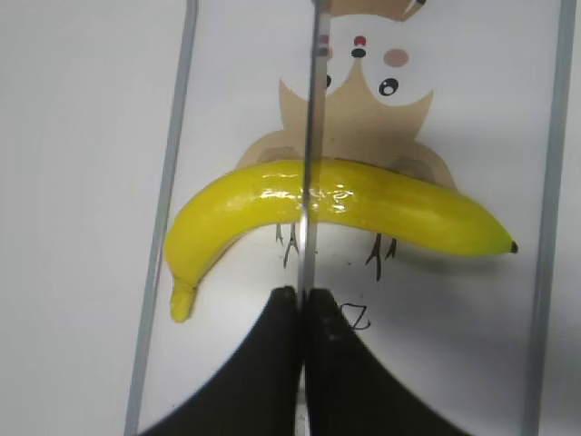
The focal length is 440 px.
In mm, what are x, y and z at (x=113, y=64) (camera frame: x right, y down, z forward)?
(-111, -87, 277)

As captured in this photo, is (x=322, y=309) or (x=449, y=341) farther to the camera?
(x=449, y=341)

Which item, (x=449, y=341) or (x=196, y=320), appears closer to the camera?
(x=449, y=341)

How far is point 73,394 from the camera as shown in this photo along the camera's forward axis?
27.8 centimetres

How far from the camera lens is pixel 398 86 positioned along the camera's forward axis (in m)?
0.243

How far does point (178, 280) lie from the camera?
0.246 metres

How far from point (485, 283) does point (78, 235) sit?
0.240m

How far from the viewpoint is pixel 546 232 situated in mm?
234

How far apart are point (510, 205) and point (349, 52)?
0.119m

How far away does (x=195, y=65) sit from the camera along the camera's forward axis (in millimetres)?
261

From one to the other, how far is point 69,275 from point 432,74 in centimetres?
24.6

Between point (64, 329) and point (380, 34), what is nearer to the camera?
point (380, 34)

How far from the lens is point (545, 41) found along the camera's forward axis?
0.234m

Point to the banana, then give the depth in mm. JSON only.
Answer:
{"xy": [408, 213], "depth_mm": 214}

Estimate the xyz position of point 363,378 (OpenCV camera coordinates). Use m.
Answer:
(0.012, 0.030, 0.077)

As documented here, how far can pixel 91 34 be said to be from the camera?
0.916ft

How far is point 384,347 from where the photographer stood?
0.245 meters

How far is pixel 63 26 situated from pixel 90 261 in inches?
5.83
